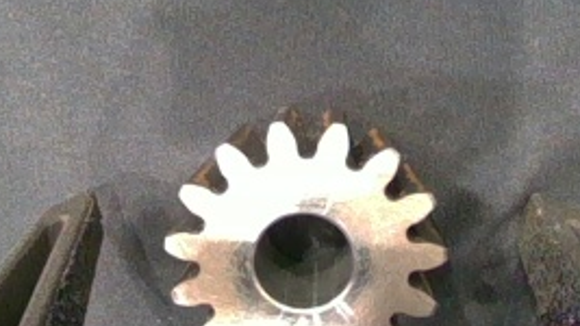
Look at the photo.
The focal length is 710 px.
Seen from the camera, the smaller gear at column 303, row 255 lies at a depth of 11.4 centimetres.
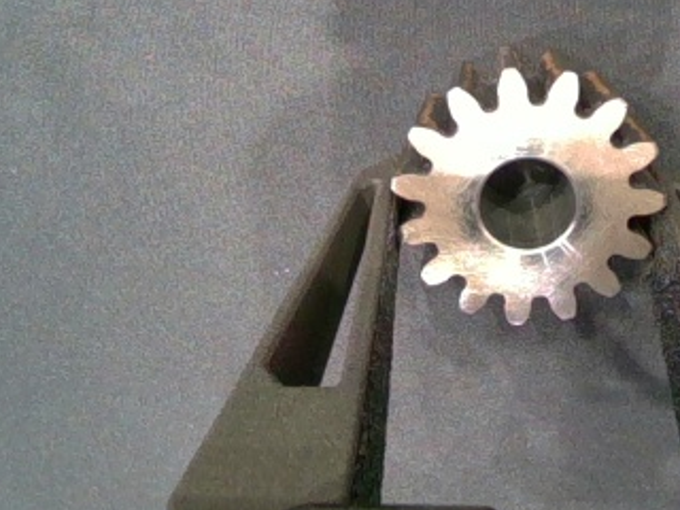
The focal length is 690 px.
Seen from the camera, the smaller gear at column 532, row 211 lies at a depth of 11.7 centimetres.
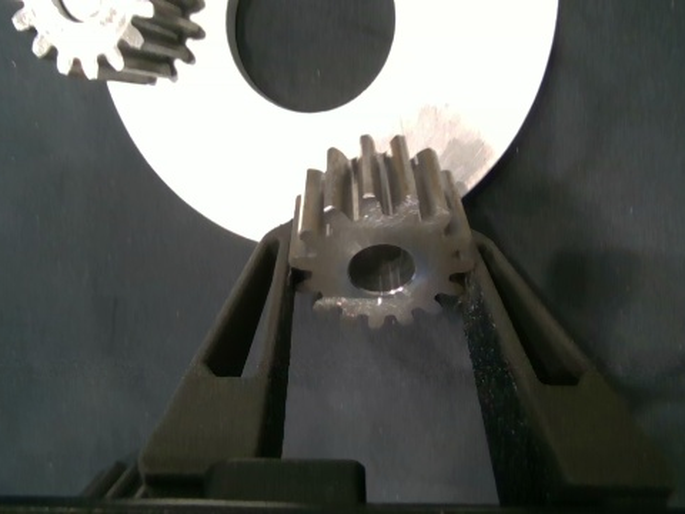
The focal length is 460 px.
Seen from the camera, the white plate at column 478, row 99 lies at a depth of 13.3 centimetres.
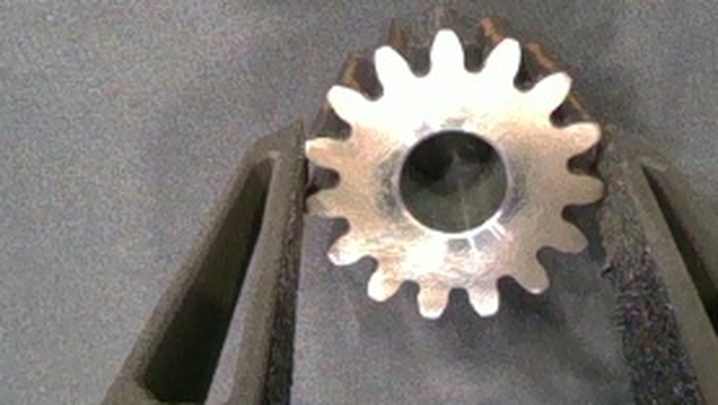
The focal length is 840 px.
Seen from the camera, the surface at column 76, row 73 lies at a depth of 14.2 centimetres.
